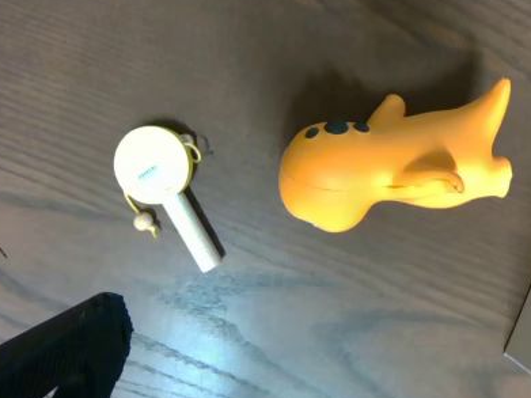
(1) As a diptych made by cutting this image in two, which panel omits the yellow toy, left or right?
Solution: left
(2) Suppose the yellow toy leans over sideways onto the short handle. Which side of the yellow toy should be propped, right or left, camera's view?
Solution: left
